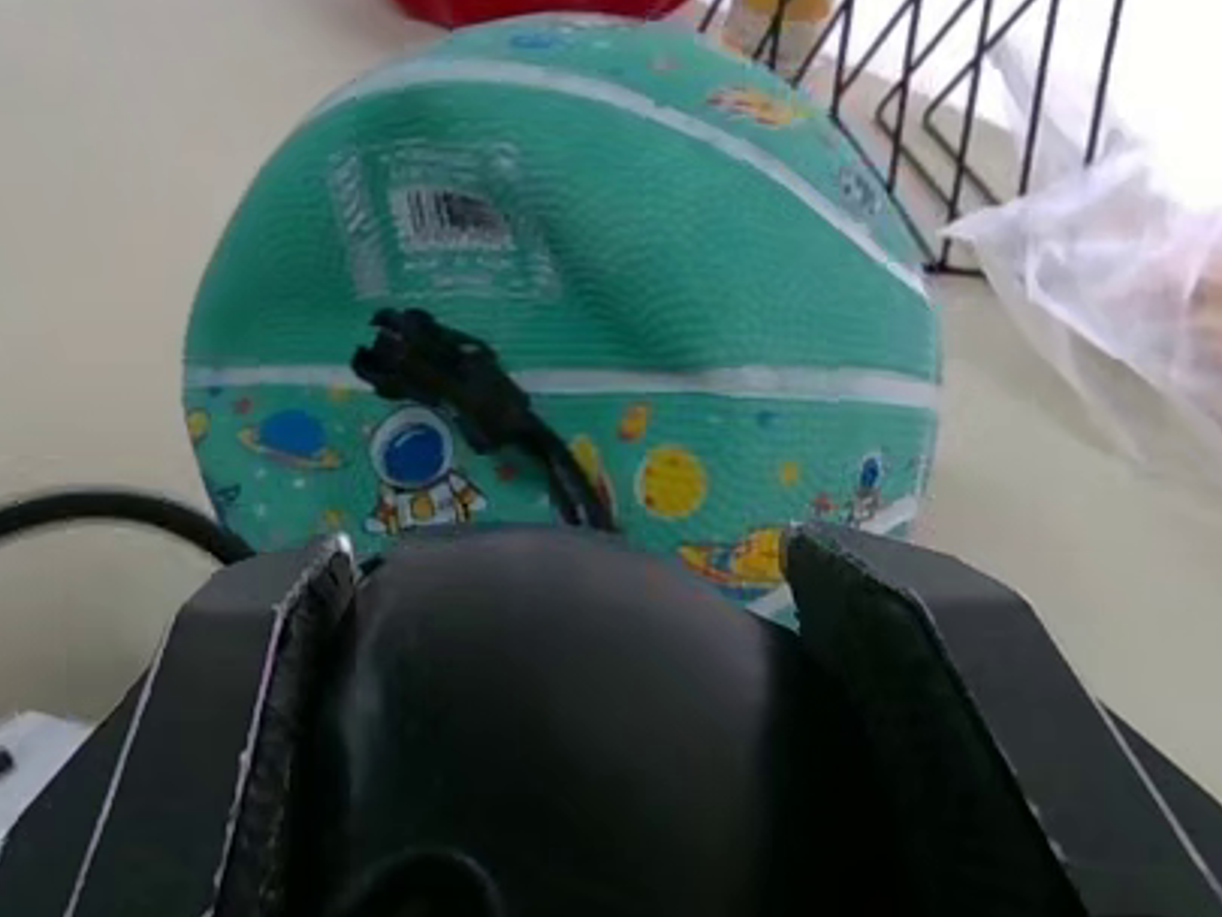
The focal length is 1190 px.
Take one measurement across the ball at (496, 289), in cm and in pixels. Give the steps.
True size ≈ 15.7 cm
Opposite edges: (216, 252), (936, 349)
Size in pixels = √((936 - 216)² + (349 - 252)²) = 727 px
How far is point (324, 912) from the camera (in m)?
0.069
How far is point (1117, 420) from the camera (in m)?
0.442
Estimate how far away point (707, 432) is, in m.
0.216
